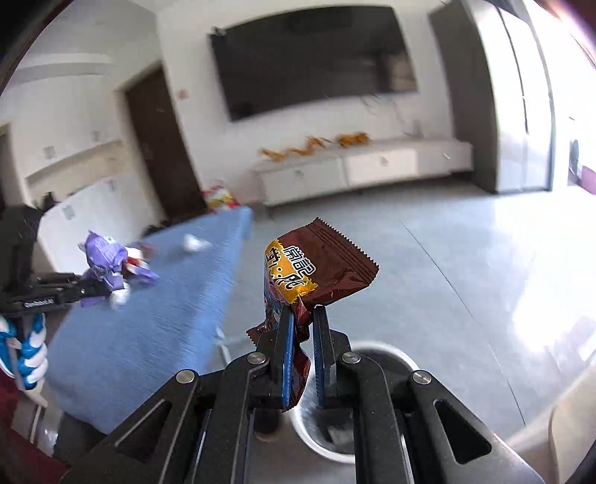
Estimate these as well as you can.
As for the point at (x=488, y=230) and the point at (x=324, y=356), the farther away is the point at (x=488, y=230).
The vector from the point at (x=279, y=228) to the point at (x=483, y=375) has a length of 1395 mm.
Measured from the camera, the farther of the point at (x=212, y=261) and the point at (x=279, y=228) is the point at (x=279, y=228).
